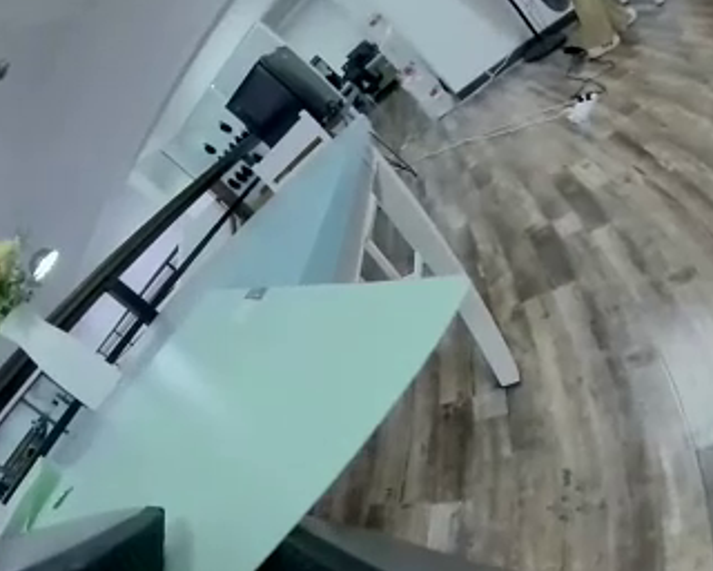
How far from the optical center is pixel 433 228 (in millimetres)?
749

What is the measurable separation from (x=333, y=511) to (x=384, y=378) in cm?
106.0

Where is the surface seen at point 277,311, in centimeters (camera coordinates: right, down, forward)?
(-3.9, 1.2, 16.7)

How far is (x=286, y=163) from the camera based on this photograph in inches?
58.30

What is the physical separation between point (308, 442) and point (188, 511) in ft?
0.18

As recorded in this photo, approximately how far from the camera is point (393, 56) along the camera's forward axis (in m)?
3.54

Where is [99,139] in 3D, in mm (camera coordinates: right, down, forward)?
(-2959, -2002, 3266)

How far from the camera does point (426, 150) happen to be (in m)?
2.84

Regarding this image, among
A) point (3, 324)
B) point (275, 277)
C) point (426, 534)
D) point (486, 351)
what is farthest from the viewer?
point (486, 351)

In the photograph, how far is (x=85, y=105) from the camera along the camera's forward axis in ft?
9.77

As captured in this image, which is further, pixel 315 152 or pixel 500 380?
pixel 315 152

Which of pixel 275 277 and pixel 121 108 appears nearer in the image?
pixel 275 277

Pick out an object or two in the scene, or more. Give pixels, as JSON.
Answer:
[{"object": "wooden floor", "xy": [709, 382]}]

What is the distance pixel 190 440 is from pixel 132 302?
1.08m

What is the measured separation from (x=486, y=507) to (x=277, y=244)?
764 millimetres

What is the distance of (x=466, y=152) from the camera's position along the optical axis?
7.482ft

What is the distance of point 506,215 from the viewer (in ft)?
5.02

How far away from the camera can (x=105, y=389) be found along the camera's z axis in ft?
1.47
